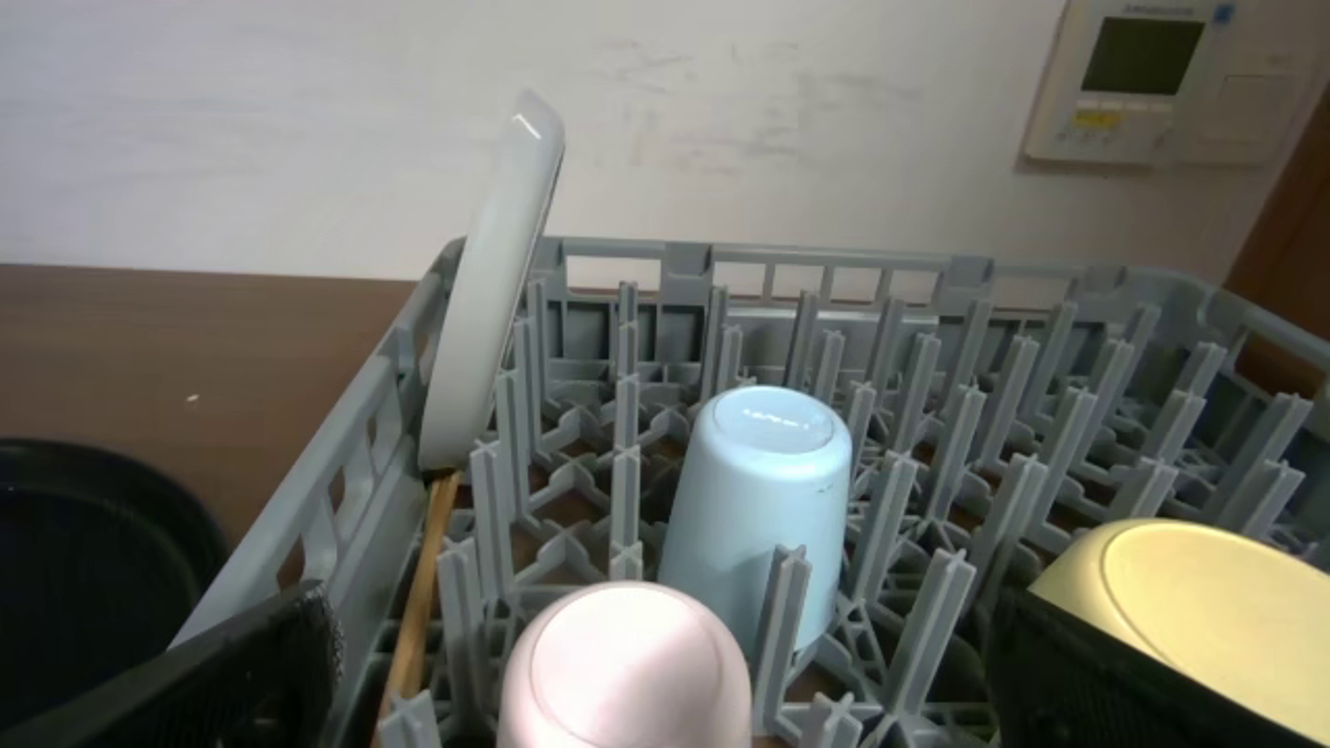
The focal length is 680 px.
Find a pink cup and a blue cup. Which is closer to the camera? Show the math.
Pink cup: pixel (622, 665), depth: about 15.6 cm
Blue cup: pixel (759, 489), depth: about 22.9 cm
Depths: 15.6 < 22.9
Closer to the camera: pink cup
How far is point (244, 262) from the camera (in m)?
0.609
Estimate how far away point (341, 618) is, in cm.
23.6
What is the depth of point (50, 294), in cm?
55.7
